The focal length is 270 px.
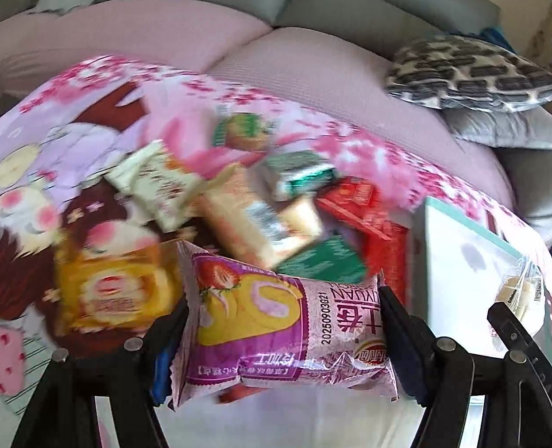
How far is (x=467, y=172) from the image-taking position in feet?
1.418

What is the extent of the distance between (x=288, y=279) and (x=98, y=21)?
2.796ft

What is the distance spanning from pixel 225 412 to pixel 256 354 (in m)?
0.118

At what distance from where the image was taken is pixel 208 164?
0.268 meters

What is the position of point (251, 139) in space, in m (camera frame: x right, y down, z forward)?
(-0.027, -0.092, 0.285)

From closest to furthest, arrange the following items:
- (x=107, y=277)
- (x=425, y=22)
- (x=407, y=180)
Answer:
1. (x=107, y=277)
2. (x=407, y=180)
3. (x=425, y=22)

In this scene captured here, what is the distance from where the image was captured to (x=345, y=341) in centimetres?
8.6

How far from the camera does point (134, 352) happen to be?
70mm

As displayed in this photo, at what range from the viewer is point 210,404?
0.495 ft

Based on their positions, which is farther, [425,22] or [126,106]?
[425,22]

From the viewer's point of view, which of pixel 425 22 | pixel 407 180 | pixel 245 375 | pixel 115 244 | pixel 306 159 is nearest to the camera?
pixel 245 375

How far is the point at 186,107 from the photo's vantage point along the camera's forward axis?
1.002ft

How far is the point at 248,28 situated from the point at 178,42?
0.286 meters

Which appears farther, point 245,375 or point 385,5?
point 385,5

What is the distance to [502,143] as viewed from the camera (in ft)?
1.504

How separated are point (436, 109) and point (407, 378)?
0.624m

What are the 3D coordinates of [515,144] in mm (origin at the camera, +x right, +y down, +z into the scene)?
(577, -192, 445)

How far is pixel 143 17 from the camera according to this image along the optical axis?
1.698 ft

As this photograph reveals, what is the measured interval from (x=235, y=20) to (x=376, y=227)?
2.524 ft

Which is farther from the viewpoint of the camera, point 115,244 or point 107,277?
point 115,244

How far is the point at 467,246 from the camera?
303 millimetres

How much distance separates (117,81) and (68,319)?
1.055 feet

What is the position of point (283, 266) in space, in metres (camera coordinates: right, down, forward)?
(0.005, 0.032, 0.200)
